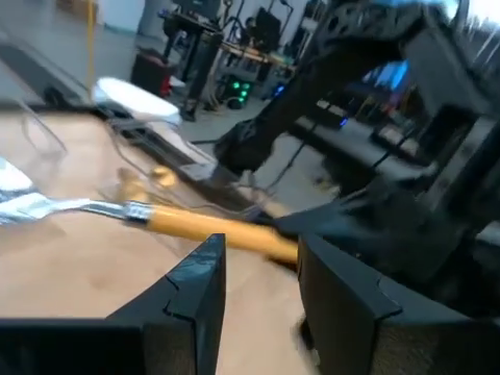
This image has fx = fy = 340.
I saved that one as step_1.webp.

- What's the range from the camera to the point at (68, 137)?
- 24.8 inches.
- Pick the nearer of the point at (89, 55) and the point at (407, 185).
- The point at (407, 185).
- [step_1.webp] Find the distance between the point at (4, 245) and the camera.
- 14.2 inches.
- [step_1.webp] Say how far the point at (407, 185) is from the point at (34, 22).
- 218.1 inches.
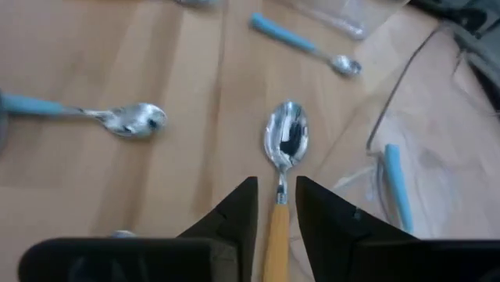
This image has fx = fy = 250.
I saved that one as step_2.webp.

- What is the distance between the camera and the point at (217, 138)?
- 8.4 inches.
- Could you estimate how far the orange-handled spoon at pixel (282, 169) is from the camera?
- 8.7 inches.
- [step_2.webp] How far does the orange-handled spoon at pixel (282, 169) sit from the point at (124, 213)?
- 4.9 inches.
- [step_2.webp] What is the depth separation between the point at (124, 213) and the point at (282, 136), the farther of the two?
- 2.2 inches.
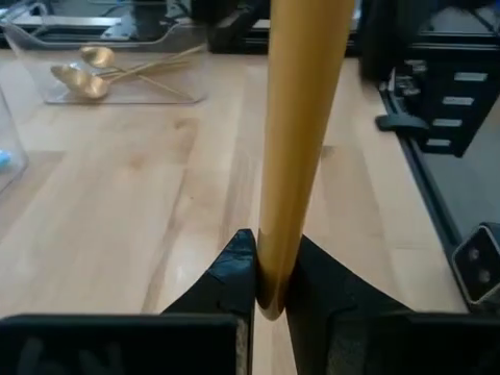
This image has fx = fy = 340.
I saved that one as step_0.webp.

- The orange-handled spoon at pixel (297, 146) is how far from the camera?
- 2.5 inches.
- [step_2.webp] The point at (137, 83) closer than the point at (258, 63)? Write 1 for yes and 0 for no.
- 1
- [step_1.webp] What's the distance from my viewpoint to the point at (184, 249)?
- 19.6 inches.
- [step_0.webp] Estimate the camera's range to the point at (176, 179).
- 13.7 inches.
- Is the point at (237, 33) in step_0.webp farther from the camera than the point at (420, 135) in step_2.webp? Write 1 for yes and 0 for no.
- 1
